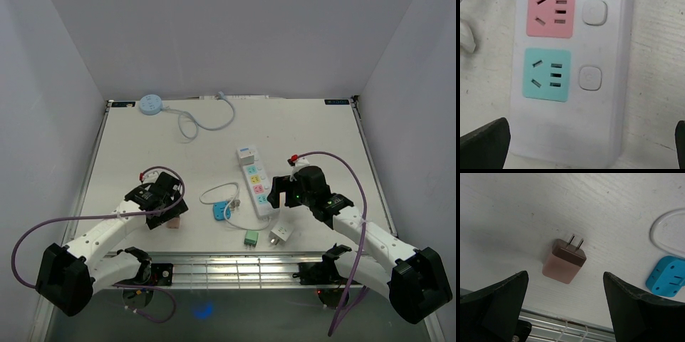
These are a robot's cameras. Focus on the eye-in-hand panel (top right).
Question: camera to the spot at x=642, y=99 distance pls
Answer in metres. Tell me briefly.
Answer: Looks like 0.21 metres.

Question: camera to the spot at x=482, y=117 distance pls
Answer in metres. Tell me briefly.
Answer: Looks like 0.26 metres.

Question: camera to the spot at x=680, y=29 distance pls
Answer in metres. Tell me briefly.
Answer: Looks like 0.20 metres.

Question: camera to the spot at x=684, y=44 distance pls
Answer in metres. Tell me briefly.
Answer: Looks like 0.19 metres.

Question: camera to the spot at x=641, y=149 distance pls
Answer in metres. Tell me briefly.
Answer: Looks like 0.21 metres.

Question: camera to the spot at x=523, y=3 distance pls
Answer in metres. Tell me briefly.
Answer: Looks like 0.21 metres.

